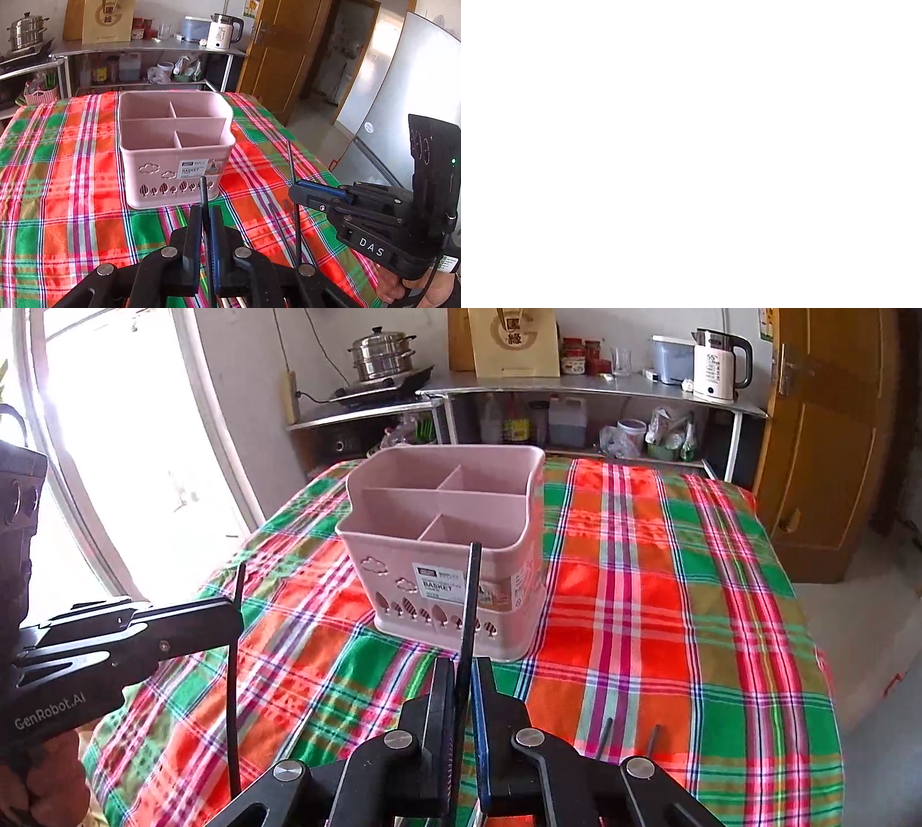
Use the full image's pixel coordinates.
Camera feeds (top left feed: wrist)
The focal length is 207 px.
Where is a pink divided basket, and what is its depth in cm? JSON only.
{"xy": [172, 155], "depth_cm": 24.1}
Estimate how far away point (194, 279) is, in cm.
6.8
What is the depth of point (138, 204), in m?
0.285
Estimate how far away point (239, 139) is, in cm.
47.4
